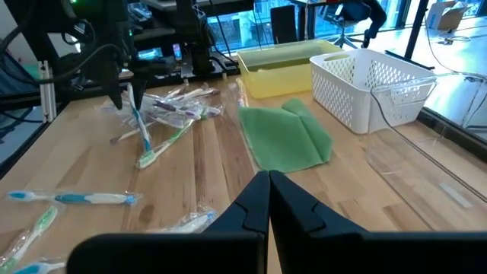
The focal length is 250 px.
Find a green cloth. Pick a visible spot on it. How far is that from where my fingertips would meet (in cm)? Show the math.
Where the fingertips would meet: at (272, 179), depth ≈ 10.9 cm
Green cloth: at (288, 138), depth ≈ 40.8 cm
Forward = object depth - fingertip depth = 40.8 - 10.9 = 29.9 cm
Right of the fingertips ≈ 5.5 cm
Down from the fingertips ≈ -1.7 cm
Total distance = sqrt(forward^2 + right^2 + down^2) = sqrt(29.9^2 + 5.5^2 + (-1.7)^2) = 30.4 cm
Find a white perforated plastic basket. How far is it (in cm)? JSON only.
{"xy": [348, 72], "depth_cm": 55.3}
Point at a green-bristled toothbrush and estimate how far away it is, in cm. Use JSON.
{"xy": [44, 221], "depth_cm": 31.4}
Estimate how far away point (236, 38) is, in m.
3.317
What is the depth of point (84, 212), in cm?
32.6
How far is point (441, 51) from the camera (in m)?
3.071
